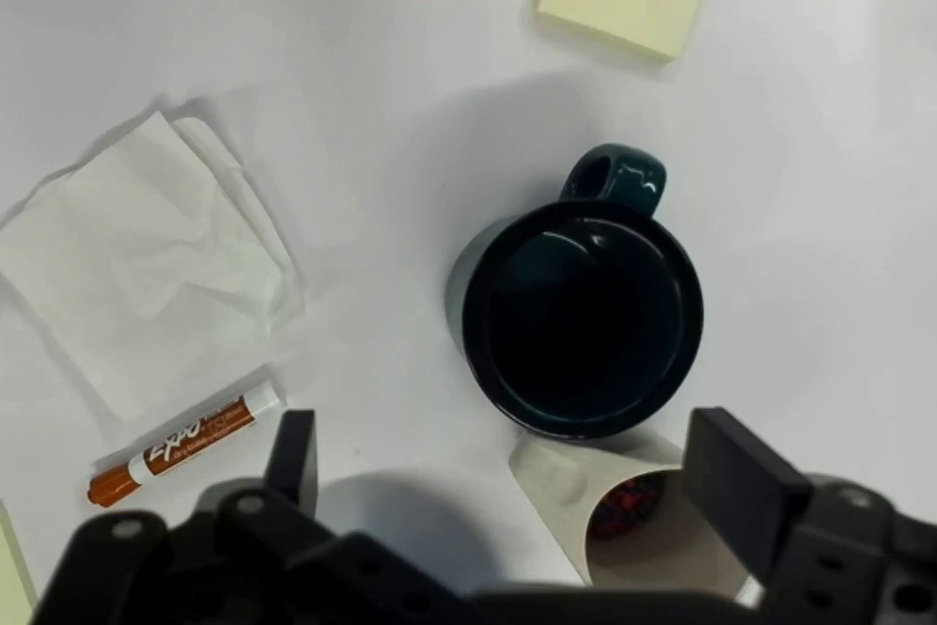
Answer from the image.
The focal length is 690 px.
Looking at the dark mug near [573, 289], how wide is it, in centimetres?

Best guess: 10.2 centimetres.

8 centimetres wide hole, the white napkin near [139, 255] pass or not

No.

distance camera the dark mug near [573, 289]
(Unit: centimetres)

I'd say 37.8 centimetres.

